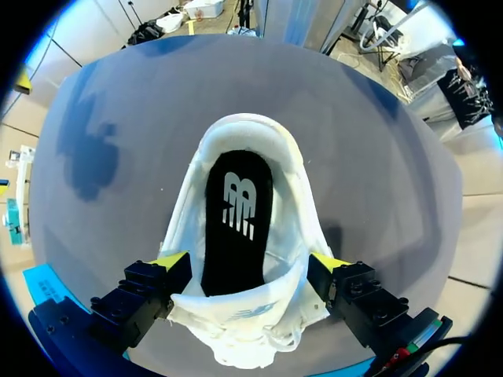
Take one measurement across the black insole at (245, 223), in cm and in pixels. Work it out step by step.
Physical size ≈ 5.7 cm
Endpoints: (206, 222), (270, 225)
Size in the image = √((270 - 206)² + (225 - 222)²) = 64 px
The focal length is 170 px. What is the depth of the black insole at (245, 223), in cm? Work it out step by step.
Depth = focal length · physical size / size in the image = 170 · 5.7 / 64 = 15.1 cm
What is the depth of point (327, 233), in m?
0.188
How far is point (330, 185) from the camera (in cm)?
19.2
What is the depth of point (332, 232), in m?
0.189
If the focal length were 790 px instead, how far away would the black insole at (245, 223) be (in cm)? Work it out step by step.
Depth = focal length · physical size / size in the image = 790 · 5.7 / 64 = 70.4 cm
